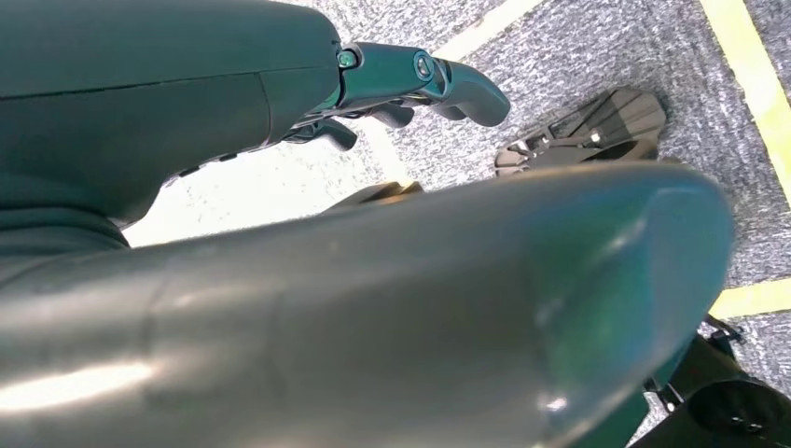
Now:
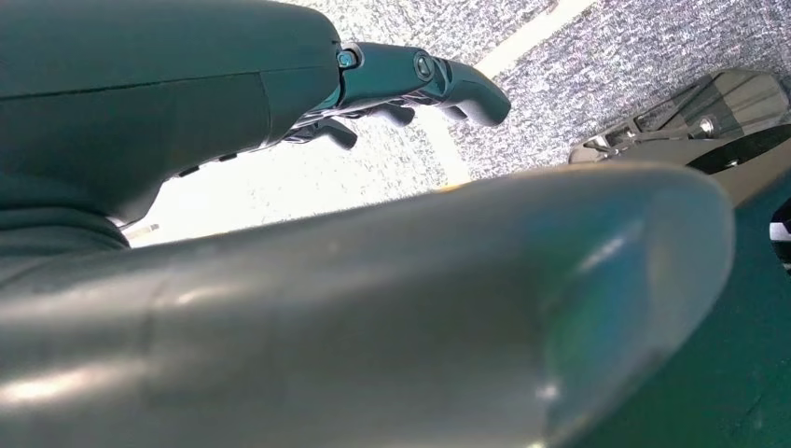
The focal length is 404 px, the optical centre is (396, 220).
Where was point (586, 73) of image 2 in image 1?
[508, 83]
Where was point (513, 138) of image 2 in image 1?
[446, 141]
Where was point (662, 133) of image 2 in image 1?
[572, 140]
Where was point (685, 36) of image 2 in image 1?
[588, 57]
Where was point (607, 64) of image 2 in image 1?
[526, 77]
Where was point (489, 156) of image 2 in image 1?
[424, 157]
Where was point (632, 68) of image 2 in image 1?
[547, 81]
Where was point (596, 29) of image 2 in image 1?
[517, 45]
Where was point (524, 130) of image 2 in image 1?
[456, 133]
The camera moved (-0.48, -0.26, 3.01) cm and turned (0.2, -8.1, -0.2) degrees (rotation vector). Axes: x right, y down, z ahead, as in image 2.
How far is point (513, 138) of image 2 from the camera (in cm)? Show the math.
Match in image 1: (446, 141)
Lens distortion: small
Without the rotation = (446, 141) rotated by (-0.2, 8.1, 0.2) degrees = (506, 141)
Shift in x = 506 - 513 = -7 px, too small to triangulate
Depth by eye ~ 60.3 cm
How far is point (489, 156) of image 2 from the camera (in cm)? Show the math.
Match in image 1: (424, 157)
Lens distortion: small
Without the rotation = (424, 157) rotated by (-0.2, 8.1, 0.2) degrees = (483, 157)
Shift in x = 483 - 489 = -6 px, too small to triangulate
Depth by eye ~ 63.5 cm
